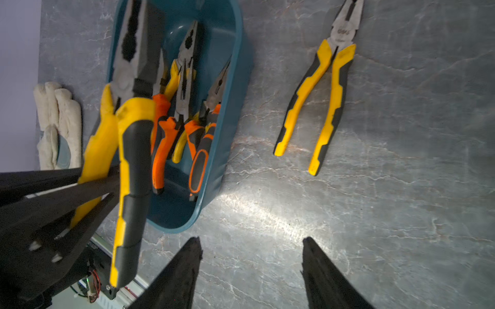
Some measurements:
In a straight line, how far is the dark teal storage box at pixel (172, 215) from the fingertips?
The distance separating the dark teal storage box at pixel (172, 215) from the fingertips is 15.7 centimeters.
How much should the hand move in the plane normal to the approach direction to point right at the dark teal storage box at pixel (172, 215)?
Aligning the claw with the dark teal storage box at pixel (172, 215) in the gripper's own frame takes 9.7 centimeters left and 7.7 centimeters down.
